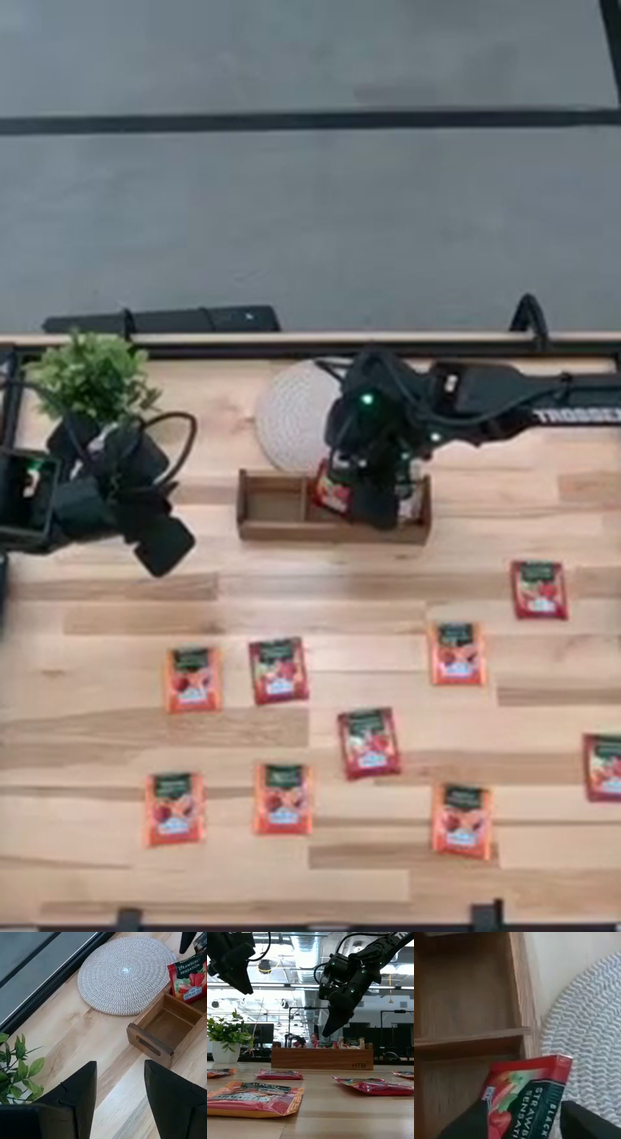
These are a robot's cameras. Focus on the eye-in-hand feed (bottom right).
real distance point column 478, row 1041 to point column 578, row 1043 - 7.4 cm
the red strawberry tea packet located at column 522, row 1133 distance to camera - 12.3 cm
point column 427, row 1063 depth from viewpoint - 18.6 cm
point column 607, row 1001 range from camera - 21.0 cm
